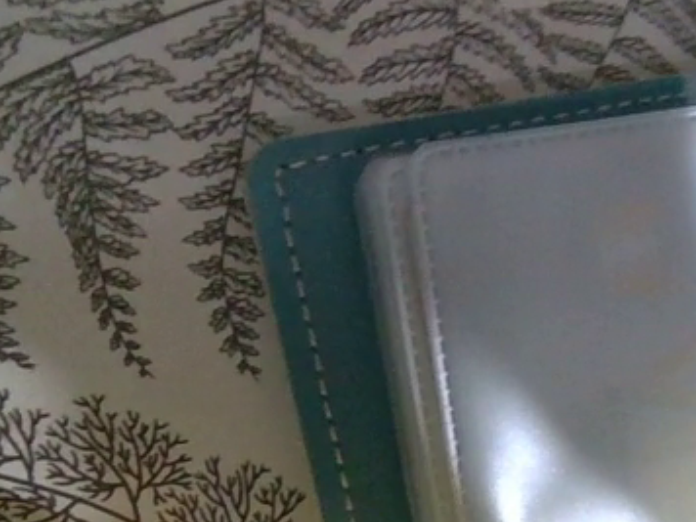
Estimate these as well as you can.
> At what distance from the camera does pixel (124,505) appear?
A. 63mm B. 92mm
B
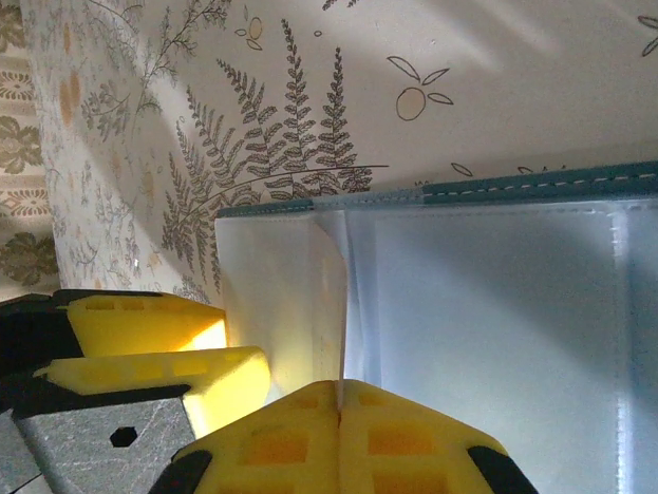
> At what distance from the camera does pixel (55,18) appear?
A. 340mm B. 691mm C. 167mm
A
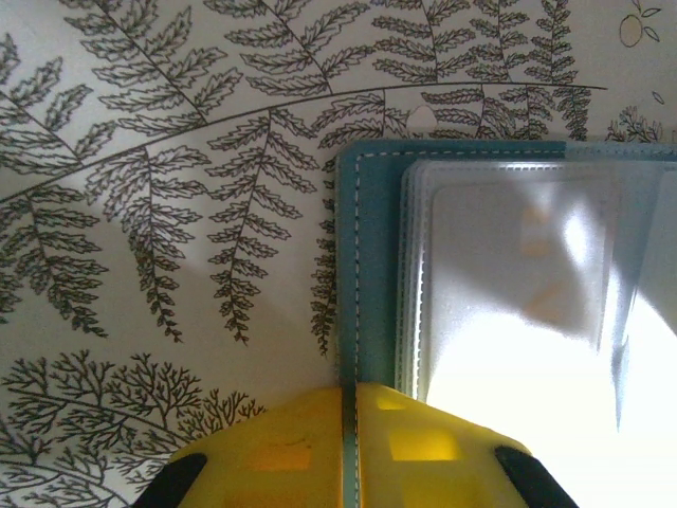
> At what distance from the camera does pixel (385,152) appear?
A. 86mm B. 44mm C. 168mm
A
